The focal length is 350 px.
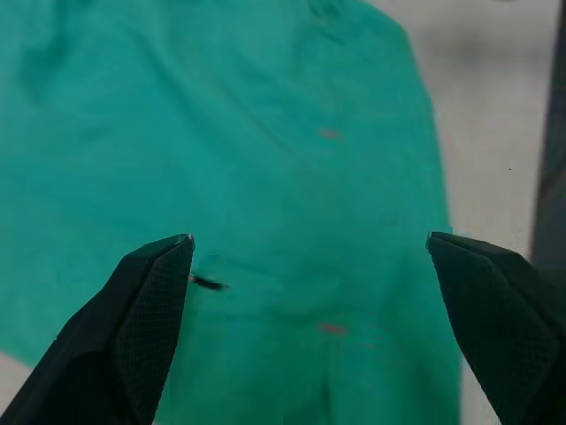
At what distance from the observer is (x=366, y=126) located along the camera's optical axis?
7.91 inches

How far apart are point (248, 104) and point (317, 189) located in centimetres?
6.7

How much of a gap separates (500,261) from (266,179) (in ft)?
0.414

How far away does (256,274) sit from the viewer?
16.3cm

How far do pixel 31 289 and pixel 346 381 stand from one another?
153 millimetres

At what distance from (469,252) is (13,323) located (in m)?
0.190

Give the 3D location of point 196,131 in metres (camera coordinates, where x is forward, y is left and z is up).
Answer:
(0.198, 0.049, 0.047)

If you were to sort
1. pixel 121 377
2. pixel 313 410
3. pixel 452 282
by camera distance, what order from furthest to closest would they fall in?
pixel 313 410
pixel 452 282
pixel 121 377

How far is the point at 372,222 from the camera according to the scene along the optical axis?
173mm

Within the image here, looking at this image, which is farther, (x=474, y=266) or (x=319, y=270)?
(x=319, y=270)

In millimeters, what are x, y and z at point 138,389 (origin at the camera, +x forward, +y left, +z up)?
(66, 28, -33)

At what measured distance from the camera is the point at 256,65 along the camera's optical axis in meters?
0.211

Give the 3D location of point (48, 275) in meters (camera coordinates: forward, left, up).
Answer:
(0.170, 0.116, -0.030)

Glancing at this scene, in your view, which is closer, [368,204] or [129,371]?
[129,371]

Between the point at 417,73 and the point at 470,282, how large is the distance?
180 mm

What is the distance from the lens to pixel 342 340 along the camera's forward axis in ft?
0.486

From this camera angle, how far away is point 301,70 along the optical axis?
21.1 centimetres

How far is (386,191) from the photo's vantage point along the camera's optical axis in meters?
0.184

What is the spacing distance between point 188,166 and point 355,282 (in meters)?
0.107

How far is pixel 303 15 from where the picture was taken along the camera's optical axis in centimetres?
22.9

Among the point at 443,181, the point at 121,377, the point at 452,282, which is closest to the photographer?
the point at 121,377

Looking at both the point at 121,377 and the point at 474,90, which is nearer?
the point at 121,377

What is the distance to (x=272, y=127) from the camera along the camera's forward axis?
0.646 feet
